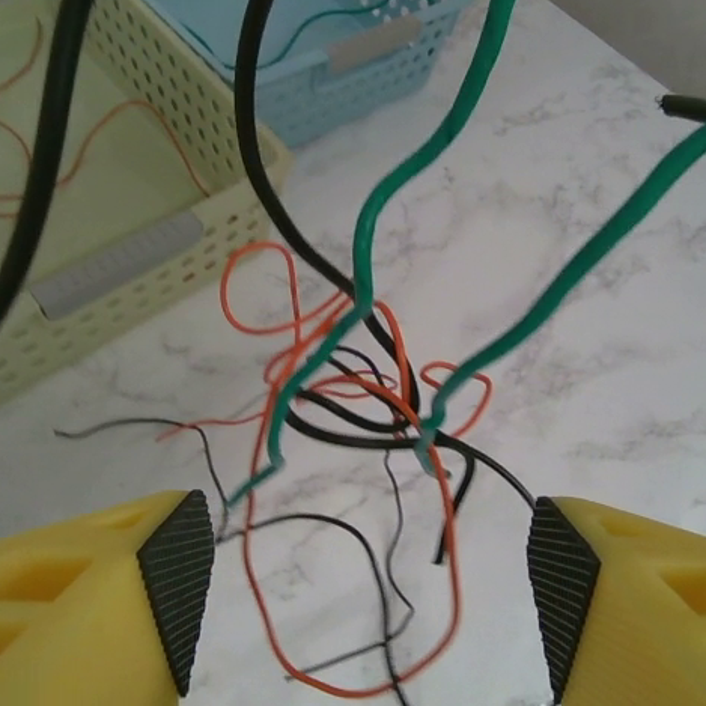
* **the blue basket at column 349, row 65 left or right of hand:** left
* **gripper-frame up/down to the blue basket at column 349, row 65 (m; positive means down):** -0.046
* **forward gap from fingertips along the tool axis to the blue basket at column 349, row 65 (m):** 0.336
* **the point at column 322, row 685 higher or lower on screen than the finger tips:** lower
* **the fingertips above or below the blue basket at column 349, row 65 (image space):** below
